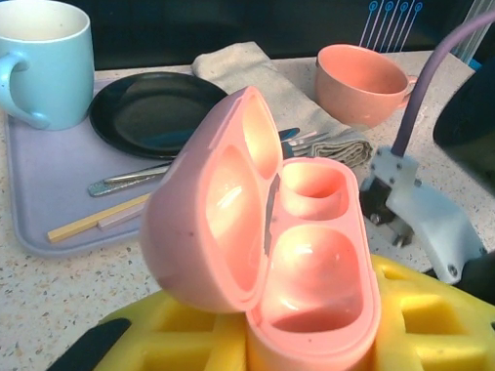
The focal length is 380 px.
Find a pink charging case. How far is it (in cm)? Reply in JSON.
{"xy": [257, 233], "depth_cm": 6.8}
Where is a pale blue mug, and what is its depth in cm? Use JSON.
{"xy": [42, 47], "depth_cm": 30.5}
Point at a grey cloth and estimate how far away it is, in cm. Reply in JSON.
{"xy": [237, 66], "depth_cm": 49.3}
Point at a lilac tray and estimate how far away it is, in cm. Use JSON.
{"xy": [53, 164], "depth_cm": 34.3}
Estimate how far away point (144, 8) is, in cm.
45.6
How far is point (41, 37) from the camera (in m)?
0.360
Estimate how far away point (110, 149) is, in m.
0.371
